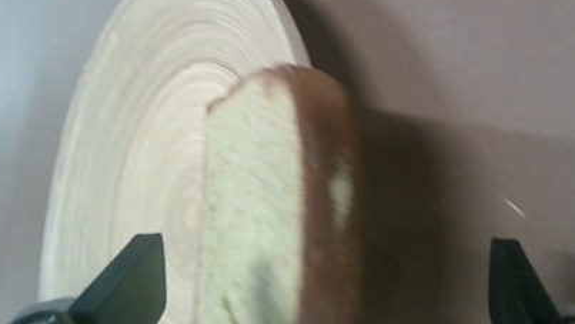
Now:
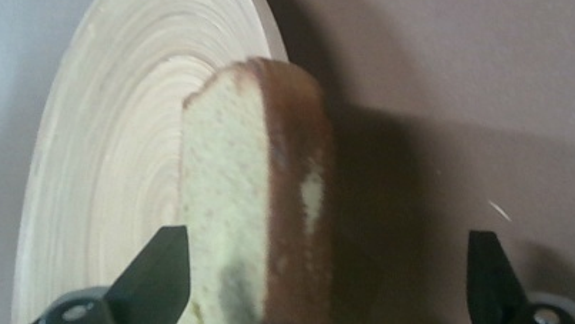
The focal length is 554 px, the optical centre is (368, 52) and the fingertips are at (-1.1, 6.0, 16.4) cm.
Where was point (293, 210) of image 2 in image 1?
[324, 207]
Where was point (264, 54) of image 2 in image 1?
[289, 61]
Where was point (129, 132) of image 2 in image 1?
[150, 136]
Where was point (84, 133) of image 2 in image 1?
[107, 138]
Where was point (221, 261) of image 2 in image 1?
[252, 257]
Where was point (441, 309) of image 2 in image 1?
[462, 310]
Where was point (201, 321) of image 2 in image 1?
[232, 315]
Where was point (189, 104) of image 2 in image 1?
[213, 109]
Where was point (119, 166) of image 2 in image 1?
[141, 169]
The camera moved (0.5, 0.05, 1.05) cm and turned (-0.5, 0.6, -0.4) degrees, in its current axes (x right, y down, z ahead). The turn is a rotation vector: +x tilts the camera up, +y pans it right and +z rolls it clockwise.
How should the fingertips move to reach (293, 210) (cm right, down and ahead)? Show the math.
In image 1: (324, 207)
Lens distortion: small
With the camera's turn undone = (324, 207) rotated by (0.5, -0.6, 0.4) degrees = (317, 202)
Shift in x = 317 - 293 = 24 px
Pixels from centre = 317 - 368 = -51 px
Depth = (focal length * move right - pixels from centre * move ahead) / shift = (554 * 0.5 - (-51) * 1.05) / 24 = (277 - (-53.55)) / 24 = 330.55 / 24 = 13.8 cm
Right of the camera = (x - centre x) * depth / focal length = (293 - 368) * 13.8 / 554 = -1.9 cm
Down from the camera = (y - centre y) * depth / focal length = (210 - 52) * 13.8 / 554 = 3.9 cm
From the fingertips = (right, down, depth) - fingertips = (-1.9, 3.9, 13.8) - (-1.1, 6.0, 16.4) = (-0.8, -2.1, -2.6) cm
Between the fingers? no
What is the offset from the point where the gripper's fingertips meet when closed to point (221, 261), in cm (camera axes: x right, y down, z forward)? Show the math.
In image 1: (252, 257)
Lens distortion: small
With the camera's turn undone = (252, 257) rotated by (0.5, -0.6, 0.4) degrees = (245, 251)
Shift in x = 245 - 221 = 24 px
Pixels from centre = 245 - 368 = -123 px
Depth = (focal length * move right - pixels from centre * move ahead) / shift = (554 * 0.5 - (-123) * 1.05) / 24 = (277 - (-129.15)) / 24 = 406.15 / 24 = 16.9 cm
Right of the camera = (x - centre x) * depth / focal length = (221 - 368) * 16.9 / 554 = -4.5 cm
Down from the camera = (y - centre y) * depth / focal length = (261 - 52) * 16.9 / 554 = 6.4 cm
From the fingertips = (right, down, depth) - fingertips = (-4.5, 6.4, 16.9) - (-1.1, 6.0, 16.4) = (-3.4, 0.4, 0.5) cm
Between the fingers? maybe
